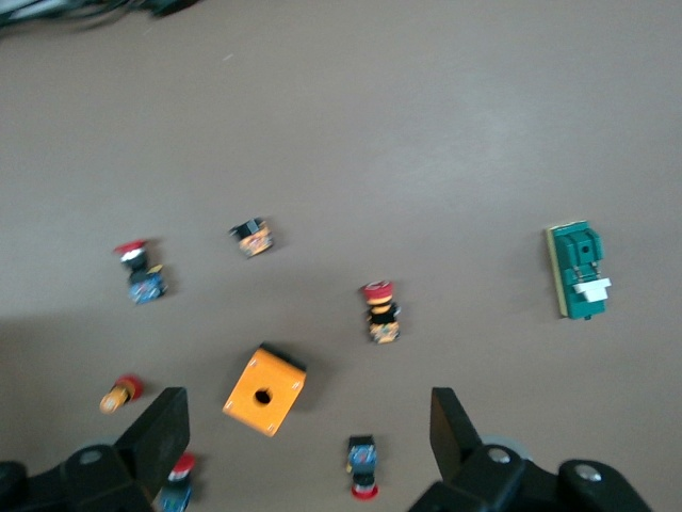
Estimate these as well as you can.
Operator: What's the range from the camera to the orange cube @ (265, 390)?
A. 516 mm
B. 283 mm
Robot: A.
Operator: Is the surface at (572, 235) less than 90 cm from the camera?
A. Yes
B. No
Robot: A.
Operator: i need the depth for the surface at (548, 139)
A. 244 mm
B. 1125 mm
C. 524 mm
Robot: C.
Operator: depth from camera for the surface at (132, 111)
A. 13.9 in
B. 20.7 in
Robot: B.
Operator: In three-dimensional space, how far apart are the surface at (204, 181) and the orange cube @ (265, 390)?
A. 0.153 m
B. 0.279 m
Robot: B.
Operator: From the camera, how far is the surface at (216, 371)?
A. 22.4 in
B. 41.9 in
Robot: A.
